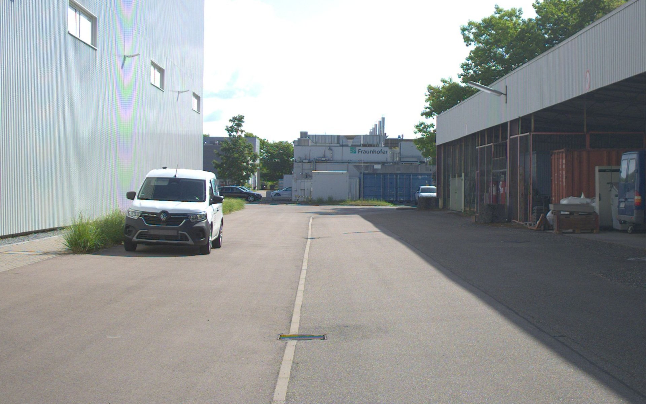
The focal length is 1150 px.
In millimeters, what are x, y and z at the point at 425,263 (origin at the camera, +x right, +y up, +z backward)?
(1988, -1237, -21833)

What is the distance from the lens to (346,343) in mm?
11741

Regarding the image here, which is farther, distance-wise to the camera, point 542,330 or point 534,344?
point 542,330

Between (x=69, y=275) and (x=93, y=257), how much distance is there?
393 centimetres

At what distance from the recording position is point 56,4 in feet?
97.7

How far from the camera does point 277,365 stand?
1029 centimetres

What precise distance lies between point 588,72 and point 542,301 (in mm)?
18374

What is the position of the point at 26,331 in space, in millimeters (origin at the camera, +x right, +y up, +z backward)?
(-2965, -1335, -11627)

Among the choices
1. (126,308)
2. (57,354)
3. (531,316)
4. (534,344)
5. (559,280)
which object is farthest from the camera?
(559,280)

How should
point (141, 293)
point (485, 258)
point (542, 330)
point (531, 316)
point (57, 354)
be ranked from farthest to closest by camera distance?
point (485, 258), point (141, 293), point (531, 316), point (542, 330), point (57, 354)

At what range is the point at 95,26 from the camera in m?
35.4

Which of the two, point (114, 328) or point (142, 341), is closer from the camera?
point (142, 341)

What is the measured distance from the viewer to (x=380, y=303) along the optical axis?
15286 mm

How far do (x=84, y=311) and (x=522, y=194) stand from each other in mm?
31920

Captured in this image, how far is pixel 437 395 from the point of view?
336 inches

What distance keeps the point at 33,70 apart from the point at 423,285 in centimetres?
1382

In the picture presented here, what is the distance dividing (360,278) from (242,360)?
29.1 feet

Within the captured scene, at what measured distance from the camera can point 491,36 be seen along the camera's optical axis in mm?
79339

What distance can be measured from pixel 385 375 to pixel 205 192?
17.0 meters

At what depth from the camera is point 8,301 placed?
1417 cm

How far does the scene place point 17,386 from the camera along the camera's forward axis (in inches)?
336

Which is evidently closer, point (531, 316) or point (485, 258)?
point (531, 316)

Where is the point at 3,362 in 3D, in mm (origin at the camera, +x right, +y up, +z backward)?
(-2650, -1362, -9614)
